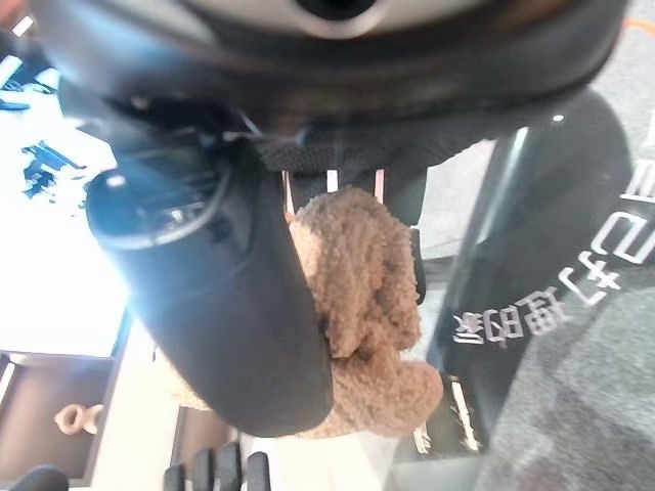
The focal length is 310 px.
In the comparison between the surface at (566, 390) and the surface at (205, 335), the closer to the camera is the surface at (205, 335).
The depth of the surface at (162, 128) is 4.5cm.
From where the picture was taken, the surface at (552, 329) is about 19.5cm away.
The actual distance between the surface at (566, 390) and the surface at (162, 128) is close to 23.8cm.
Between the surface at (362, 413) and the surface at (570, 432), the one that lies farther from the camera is the surface at (570, 432).
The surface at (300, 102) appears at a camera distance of 4.6cm.
